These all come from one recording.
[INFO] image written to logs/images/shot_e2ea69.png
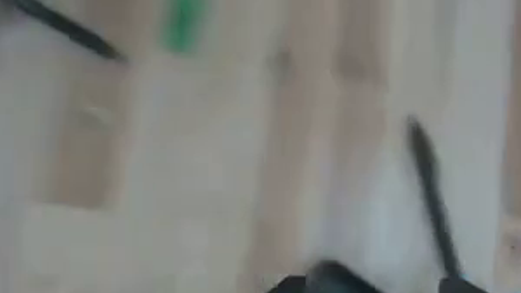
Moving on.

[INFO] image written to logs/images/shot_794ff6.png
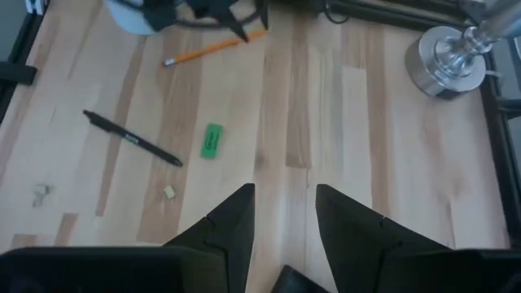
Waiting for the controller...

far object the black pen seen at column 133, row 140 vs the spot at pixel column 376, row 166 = The spot at pixel column 376, row 166.
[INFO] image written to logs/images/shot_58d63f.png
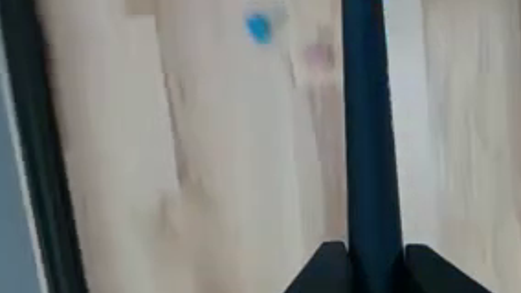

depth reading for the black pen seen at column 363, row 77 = 4 inches.
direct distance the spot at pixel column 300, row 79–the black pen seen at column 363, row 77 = 10 inches.
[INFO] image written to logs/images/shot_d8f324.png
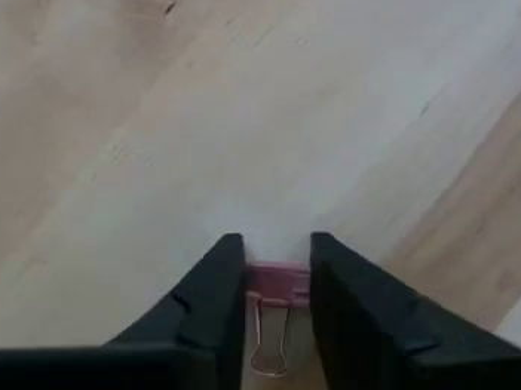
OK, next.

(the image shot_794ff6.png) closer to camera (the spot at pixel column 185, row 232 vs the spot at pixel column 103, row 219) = The spot at pixel column 185, row 232.
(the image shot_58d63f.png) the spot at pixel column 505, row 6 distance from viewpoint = 12 inches.
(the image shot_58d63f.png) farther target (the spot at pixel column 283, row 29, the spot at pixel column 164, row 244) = The spot at pixel column 164, row 244.
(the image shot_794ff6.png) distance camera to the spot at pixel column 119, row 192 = 13 inches.
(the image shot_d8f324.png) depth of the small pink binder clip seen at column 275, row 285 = 4 inches.
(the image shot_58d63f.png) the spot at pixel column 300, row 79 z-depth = 15 inches.
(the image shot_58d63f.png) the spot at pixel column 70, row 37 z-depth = 17 inches.
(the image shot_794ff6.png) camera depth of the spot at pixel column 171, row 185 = 13 inches.
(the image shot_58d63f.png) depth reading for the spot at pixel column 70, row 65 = 17 inches.
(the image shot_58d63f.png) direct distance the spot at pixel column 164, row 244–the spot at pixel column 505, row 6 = 11 inches.
